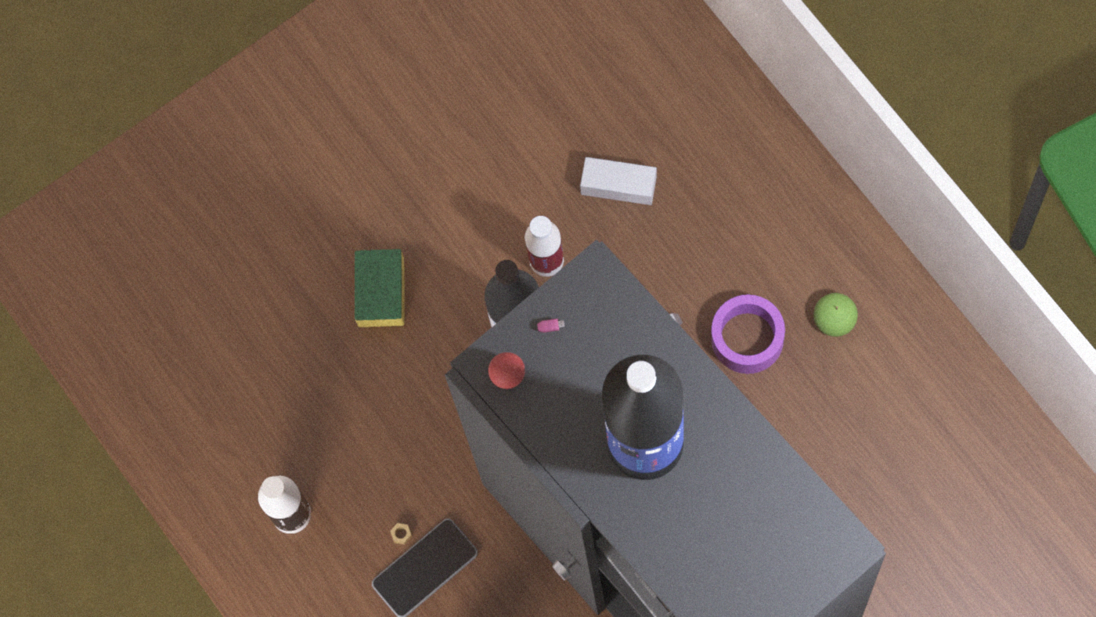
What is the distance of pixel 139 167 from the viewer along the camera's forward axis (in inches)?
151.26

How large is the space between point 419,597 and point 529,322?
2.171 ft

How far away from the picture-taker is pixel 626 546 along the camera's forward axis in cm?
303.5

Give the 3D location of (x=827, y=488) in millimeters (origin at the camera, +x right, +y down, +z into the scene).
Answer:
(323, 209, 3042)

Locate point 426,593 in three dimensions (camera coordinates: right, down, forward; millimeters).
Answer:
(-169, 394, 3634)

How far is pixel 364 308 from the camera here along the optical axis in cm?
372.1

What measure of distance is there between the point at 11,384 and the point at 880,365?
1.710 metres

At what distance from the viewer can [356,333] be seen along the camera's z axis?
12.314ft

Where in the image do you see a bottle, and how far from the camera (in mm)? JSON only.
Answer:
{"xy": [643, 416], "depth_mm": 2814}

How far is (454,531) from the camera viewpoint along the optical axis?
365.7cm

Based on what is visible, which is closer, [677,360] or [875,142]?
[677,360]

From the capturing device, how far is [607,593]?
3.618m

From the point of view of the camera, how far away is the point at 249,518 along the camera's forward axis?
12.091 feet

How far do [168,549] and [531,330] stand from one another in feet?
5.322

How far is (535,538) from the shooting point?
11.791 ft

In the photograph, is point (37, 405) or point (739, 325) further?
point (37, 405)

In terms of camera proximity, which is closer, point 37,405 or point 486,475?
point 486,475

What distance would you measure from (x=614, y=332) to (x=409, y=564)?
2.253ft
